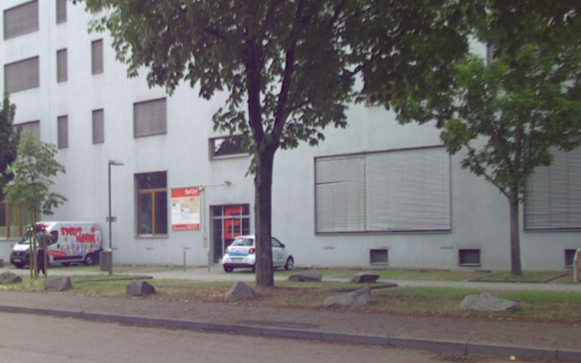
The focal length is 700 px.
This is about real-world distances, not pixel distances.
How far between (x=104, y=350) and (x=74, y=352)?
1.40 feet

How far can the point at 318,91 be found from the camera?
17.5 meters

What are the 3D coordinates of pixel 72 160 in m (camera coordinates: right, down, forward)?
(-12.73, -1.33, 39.64)

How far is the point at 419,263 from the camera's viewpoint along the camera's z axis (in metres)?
30.2

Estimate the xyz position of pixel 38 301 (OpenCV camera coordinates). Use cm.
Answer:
(-568, 264, 1504)

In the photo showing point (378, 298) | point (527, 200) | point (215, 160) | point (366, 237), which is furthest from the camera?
point (215, 160)

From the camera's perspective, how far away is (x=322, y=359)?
876 cm

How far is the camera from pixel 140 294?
611 inches

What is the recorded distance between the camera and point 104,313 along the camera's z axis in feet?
42.1

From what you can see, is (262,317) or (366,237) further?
(366,237)

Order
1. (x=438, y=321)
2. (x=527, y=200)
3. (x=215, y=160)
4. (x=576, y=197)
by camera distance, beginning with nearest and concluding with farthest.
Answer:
(x=438, y=321) < (x=527, y=200) < (x=576, y=197) < (x=215, y=160)

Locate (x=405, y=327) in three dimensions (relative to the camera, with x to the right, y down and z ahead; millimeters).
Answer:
(1664, 2143, 10919)

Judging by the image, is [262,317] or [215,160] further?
[215,160]

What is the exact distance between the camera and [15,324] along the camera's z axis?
1207cm

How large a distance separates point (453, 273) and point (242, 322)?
18.4 m

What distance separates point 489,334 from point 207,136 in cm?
2648

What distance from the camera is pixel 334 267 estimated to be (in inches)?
1252

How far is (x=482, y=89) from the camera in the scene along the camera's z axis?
2586 cm

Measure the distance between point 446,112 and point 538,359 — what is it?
1864 cm

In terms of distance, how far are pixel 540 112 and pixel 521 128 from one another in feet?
11.4

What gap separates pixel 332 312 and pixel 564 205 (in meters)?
17.6

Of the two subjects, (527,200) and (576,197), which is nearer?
(527,200)

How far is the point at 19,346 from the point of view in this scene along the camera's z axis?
943 cm
